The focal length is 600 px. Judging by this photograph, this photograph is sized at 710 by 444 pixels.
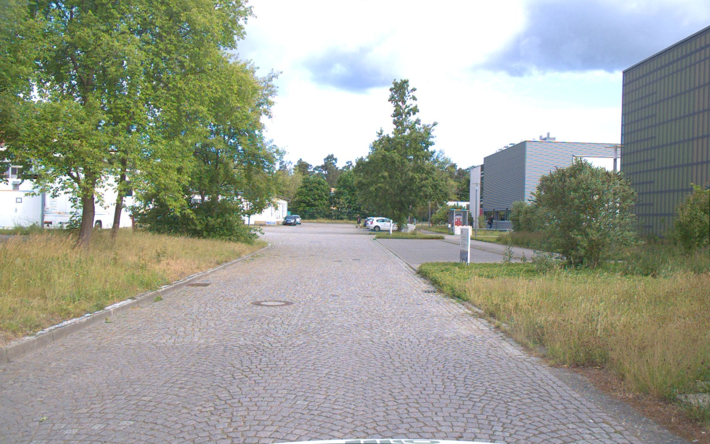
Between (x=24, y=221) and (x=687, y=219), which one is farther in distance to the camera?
(x=24, y=221)

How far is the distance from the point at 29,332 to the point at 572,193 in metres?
13.9

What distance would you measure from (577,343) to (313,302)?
5.47 metres

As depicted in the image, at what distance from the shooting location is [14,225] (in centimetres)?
3462

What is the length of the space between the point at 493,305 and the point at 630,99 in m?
30.4

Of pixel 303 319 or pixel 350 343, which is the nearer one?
pixel 350 343

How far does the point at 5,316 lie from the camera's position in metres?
7.52

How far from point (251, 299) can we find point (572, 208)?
9.77 m

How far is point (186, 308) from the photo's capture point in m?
10.4

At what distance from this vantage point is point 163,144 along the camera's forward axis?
17561mm

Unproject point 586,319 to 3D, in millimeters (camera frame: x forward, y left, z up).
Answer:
(7883, -2977, -1266)

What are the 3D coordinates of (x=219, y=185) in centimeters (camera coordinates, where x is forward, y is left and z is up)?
(2696, 640, 143)

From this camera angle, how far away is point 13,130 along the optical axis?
13986 millimetres

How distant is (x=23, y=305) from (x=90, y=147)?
8067 mm

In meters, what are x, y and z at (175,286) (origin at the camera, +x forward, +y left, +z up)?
(12.78, 3.97, -1.39)

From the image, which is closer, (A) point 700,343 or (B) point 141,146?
(A) point 700,343

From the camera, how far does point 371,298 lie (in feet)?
39.9

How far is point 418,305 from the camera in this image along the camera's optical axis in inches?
438

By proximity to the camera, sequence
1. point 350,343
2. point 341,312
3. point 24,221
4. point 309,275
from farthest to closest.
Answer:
1. point 24,221
2. point 309,275
3. point 341,312
4. point 350,343

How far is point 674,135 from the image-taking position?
31094 millimetres

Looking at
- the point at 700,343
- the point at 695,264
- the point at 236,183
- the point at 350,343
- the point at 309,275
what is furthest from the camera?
the point at 236,183

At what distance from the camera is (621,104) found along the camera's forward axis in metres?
36.9

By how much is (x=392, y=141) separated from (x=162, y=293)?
1822 inches
